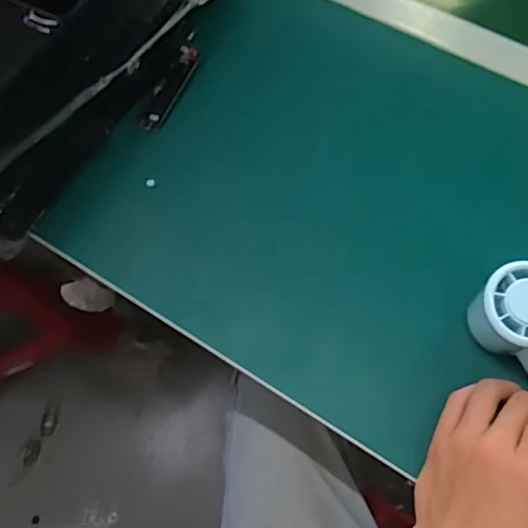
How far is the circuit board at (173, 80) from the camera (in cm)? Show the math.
Opposite edges: (195, 33), (140, 125)
True size ≈ 10.0 cm
Size in the image = sqrt((195 - 140)^2 + (125 - 33)^2) = 107 px
Focal length ≈ 520 px
Distance from the camera = focal length * true size / size in the image = 520 * 10.0 / 107 = 48.6 cm
